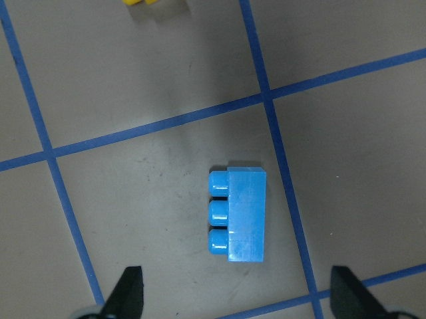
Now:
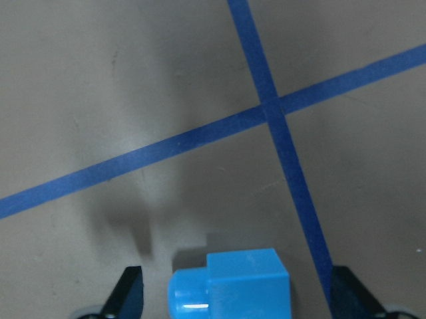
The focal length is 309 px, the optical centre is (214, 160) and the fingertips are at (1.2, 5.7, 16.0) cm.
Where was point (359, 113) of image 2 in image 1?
[310, 101]
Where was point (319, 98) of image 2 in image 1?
[290, 91]
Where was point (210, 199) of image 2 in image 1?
[232, 139]
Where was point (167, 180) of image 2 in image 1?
[211, 127]
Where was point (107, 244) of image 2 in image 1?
[178, 158]
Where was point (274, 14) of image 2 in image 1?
[271, 47]
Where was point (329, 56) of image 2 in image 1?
[298, 71]
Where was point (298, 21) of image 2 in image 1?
[283, 52]
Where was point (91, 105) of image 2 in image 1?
[177, 86]
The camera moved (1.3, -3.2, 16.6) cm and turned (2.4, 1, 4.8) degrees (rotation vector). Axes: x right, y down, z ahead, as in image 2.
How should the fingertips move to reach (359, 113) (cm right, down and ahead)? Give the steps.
Match in image 1: (310, 101)
Lens distortion: small
Without the rotation = (310, 101) rotated by (-2.4, -1, -4.8) degrees = (299, 107)
Disparity in x = 299 − 359 = -60 px
Pixels from centre = 299 − 214 = 85 px
Depth = (focal length × move right − pixels from centre × move ahead) / disparity = (309 × 1.3 − 85 × 16.6) / (-60) = (401.7 − 1411) / (-60) = -1009.3 / (-60) = 16.8 cm
Right of the camera = (x − centre x) × depth / focal length = (359 − 214) × 16.8 / 309 = 7.9 cm
Down from the camera = (y − centre y) × depth / focal length = (113 − 160) × 16.8 / 309 = -2.6 cm
Offset = (right, down, depth) − fingertips = (7.9, -2.6, 16.8) − (1.2, 5.7, 16.0) = (6.7, -8.3, 0.8) cm
Between the fingers? no
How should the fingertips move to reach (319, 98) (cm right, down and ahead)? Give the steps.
Match in image 1: (290, 91)
Lens distortion: small
Without the rotation = (290, 91) rotated by (-2.4, -1, -4.8) degrees = (278, 99)
Disparity in x = 278 − 319 = -41 px
Pixels from centre = 278 − 214 = 64 px
Depth = (focal length × move right − pixels from centre × move ahead) / disparity = (309 × 1.3 − 64 × 16.6) / (-41) = (401.7 − 1062.4) / (-41) = -660.7 / (-41) = 16.1 cm
Right of the camera = (x − centre x) × depth / focal length = (319 − 214) × 16.1 / 309 = 5.5 cm
Down from the camera = (y − centre y) × depth / focal length = (98 − 160) × 16.1 / 309 = -3.2 cm
Offset = (right, down, depth) − fingertips = (5.5, -3.2, 16.1) − (1.2, 5.7, 16.0) = (4.3, -8.9, 0.1) cm
Between the fingers? no
